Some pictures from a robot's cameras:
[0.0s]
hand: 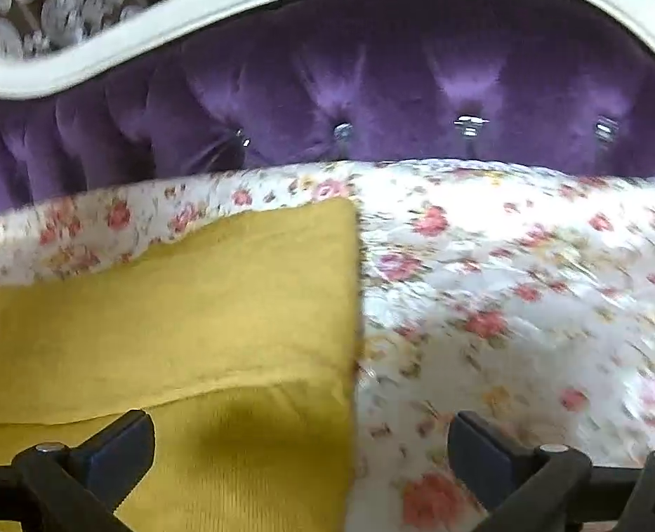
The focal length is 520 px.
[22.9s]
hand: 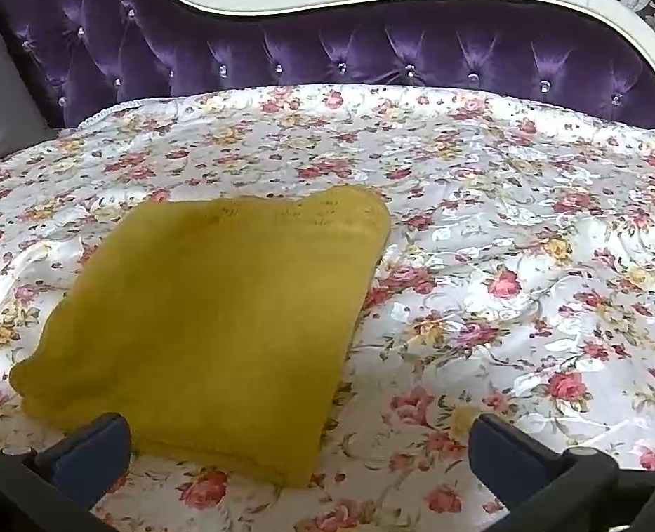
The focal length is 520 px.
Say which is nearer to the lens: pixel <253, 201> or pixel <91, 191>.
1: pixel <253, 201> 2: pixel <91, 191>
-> 1
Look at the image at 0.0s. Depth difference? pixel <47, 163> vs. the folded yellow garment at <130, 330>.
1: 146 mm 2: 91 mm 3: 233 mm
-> 3
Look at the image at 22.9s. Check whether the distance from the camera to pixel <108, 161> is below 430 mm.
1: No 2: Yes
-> 1
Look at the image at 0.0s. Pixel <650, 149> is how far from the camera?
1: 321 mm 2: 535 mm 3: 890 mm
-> 1
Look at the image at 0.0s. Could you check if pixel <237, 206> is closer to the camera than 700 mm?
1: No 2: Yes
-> 2
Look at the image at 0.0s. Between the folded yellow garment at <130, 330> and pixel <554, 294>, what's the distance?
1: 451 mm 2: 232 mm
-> 2
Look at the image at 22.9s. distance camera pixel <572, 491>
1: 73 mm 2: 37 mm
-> 1
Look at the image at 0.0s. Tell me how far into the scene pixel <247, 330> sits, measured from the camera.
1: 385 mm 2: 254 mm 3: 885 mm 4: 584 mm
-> 2
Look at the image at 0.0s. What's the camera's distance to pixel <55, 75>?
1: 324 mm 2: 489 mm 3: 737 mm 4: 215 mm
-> 2
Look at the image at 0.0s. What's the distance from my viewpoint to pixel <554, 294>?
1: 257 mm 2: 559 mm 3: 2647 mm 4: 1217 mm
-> 1
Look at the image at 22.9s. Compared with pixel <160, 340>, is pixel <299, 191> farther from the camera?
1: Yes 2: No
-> 1
